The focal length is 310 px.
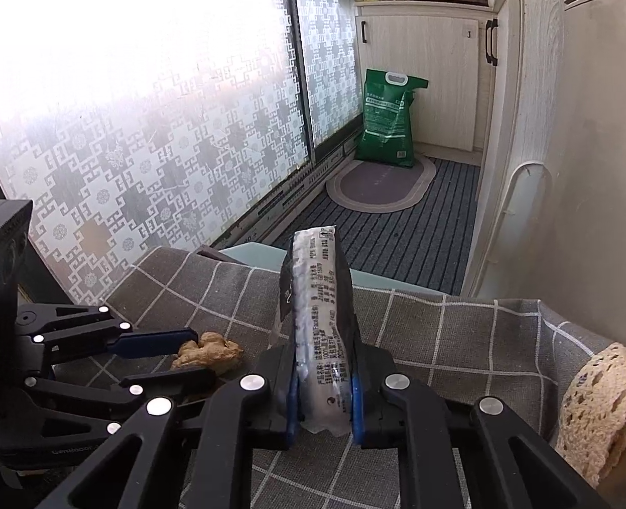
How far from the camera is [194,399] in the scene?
153 mm

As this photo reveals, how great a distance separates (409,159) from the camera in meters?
1.248

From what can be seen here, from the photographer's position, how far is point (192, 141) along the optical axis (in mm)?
631

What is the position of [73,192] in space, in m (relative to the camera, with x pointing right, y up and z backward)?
(-0.426, 0.104, -0.415)

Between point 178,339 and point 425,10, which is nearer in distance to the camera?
point 178,339

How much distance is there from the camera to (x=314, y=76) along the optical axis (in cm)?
101.2

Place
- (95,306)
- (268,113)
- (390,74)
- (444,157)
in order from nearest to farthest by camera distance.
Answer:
(95,306) < (268,113) < (390,74) < (444,157)

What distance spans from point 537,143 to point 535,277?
0.757ft

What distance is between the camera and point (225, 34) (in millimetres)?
588

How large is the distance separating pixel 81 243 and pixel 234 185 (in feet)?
1.458

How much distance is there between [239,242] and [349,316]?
78.5cm

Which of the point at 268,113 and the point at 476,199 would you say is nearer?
the point at 268,113

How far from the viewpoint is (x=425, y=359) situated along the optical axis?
0.496 ft

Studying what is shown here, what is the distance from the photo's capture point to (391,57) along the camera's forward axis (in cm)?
109.0

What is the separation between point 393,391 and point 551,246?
47.4 cm

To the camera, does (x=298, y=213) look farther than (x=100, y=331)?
Yes

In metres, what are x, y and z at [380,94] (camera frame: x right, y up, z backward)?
(0.286, 0.688, -1.177)

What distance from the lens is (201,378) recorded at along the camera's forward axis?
0.153m

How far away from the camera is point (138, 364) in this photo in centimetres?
17.4

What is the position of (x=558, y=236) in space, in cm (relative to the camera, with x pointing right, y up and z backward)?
(37.8, 2.4, -36.4)

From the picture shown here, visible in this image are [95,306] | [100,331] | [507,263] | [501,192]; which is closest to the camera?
[100,331]

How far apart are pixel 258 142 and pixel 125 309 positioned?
0.735m

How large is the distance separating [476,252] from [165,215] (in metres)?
0.649
